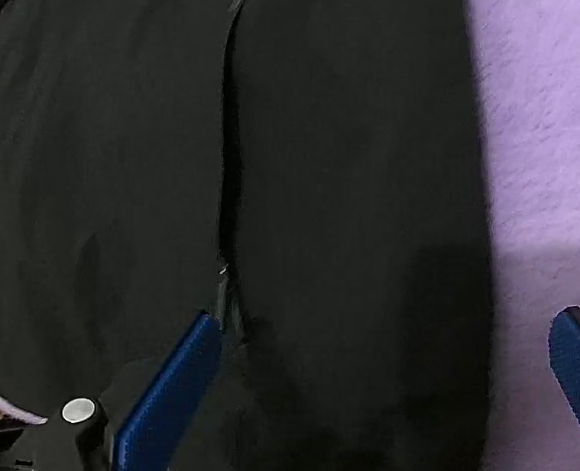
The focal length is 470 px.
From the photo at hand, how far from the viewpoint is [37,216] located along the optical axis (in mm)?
211

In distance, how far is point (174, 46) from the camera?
183 mm

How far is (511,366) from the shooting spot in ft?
0.373

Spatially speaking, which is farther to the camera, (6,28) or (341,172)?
(6,28)

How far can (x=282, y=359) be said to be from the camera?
139 millimetres

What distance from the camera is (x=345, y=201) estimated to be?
0.444 feet

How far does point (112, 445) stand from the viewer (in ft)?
0.238

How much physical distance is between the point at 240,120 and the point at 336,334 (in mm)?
77

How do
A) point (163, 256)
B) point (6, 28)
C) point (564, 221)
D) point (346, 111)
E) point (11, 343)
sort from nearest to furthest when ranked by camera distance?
1. point (564, 221)
2. point (346, 111)
3. point (163, 256)
4. point (11, 343)
5. point (6, 28)

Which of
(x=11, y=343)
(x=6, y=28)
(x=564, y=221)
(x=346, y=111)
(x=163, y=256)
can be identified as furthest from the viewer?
(x=6, y=28)

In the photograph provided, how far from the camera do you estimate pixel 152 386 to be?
0.088m

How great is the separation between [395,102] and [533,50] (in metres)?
0.045

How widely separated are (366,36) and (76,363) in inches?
6.93

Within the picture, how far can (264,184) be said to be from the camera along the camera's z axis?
0.486 feet

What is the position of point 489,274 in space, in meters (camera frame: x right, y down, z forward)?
(0.053, 0.011, 0.118)

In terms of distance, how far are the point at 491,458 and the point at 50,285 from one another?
0.191 meters

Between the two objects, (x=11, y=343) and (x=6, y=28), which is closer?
(x=11, y=343)

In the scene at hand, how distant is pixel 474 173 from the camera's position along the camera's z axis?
0.121 metres

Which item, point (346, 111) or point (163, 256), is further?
point (163, 256)

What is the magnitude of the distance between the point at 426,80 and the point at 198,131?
8.1cm

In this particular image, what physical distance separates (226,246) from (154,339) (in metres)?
0.047

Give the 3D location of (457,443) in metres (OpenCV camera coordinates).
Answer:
(0.044, 0.060, 0.117)

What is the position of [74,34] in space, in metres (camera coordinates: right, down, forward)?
(-0.129, -0.109, 0.233)
